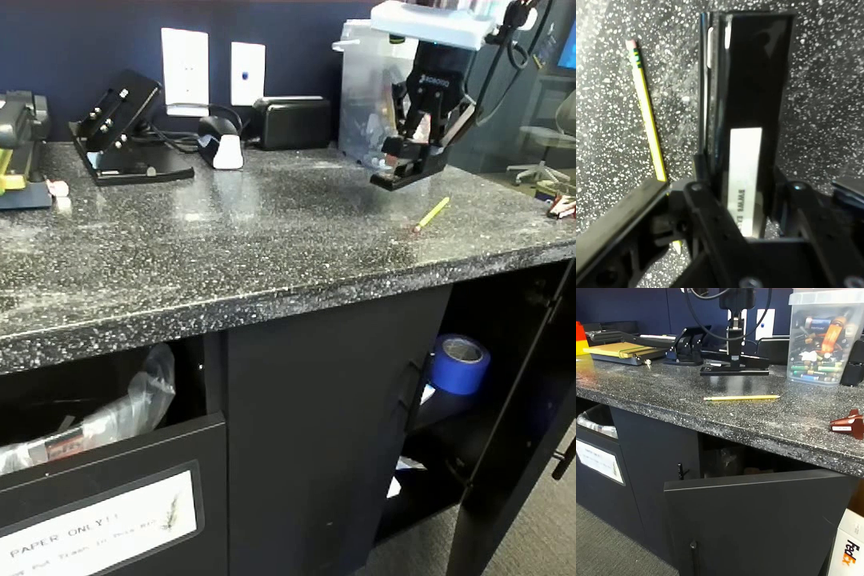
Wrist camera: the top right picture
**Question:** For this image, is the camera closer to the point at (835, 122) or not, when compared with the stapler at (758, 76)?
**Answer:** No.

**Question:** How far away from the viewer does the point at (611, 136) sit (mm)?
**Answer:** 215 mm or so.

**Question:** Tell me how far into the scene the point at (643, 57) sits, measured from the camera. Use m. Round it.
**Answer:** About 0.20 m.

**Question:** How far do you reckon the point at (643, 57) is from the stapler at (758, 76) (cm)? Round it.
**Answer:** Looks like 12 cm.

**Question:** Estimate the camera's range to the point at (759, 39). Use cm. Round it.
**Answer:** Around 11 cm.

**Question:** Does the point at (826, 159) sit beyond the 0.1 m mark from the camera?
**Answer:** Yes.

